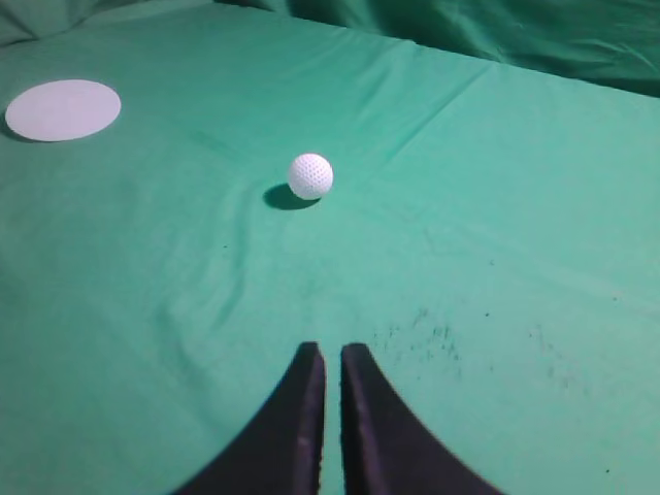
[request] Tell me how wide the ball near (310, 174) is. Tell me briefly.
[reply] The true width of the ball near (310, 174) is 3.9 cm.
[request] Which one is farther, camera-wise: the ball near (310, 174) or the plate near (62, 109)? Answer in a sentence.
[reply] Out of the ball near (310, 174) and the plate near (62, 109), the one further from the camera is the plate.
[request] Give me the direct distance from the ball near (310, 174) to the plate near (62, 109). Answer in a sentence.
[reply] The straight-line distance between the ball near (310, 174) and the plate near (62, 109) is 32.6 cm.
